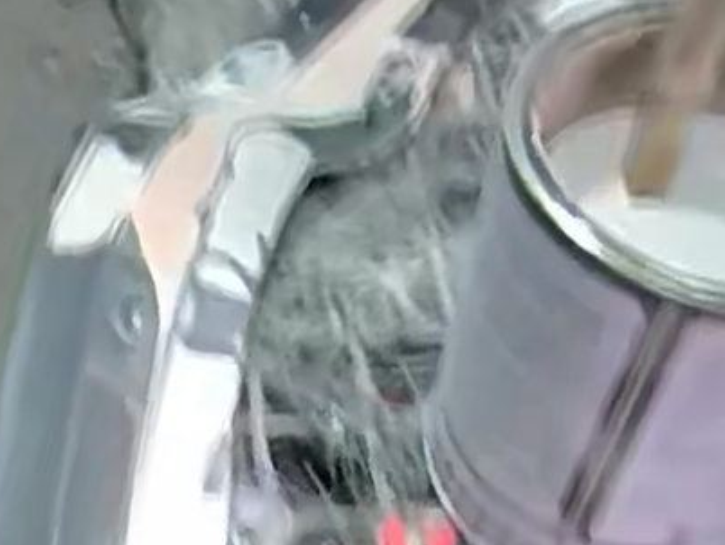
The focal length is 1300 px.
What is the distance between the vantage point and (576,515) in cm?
54.1

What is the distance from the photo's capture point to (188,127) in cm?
66.7

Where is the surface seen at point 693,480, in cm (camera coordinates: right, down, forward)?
(13.0, 8.3, 52.0)

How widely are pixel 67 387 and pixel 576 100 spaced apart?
0.246 meters

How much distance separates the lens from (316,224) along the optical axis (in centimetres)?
71.3

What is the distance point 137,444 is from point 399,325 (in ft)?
0.629

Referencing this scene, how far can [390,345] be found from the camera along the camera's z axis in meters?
0.688

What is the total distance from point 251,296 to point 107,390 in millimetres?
101

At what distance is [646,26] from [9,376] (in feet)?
1.002

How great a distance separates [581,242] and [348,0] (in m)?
0.387

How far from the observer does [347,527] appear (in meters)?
0.599

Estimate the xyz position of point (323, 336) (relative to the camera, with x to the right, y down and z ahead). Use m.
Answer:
(-0.020, 0.033, 0.666)

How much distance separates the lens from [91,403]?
1.819ft

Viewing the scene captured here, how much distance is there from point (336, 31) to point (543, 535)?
13.88 inches

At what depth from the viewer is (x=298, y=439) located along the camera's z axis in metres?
0.622

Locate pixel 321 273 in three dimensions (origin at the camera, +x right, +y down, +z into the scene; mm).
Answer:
(-22, 1, 696)

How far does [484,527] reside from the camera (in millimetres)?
587

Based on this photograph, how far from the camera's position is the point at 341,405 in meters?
0.636
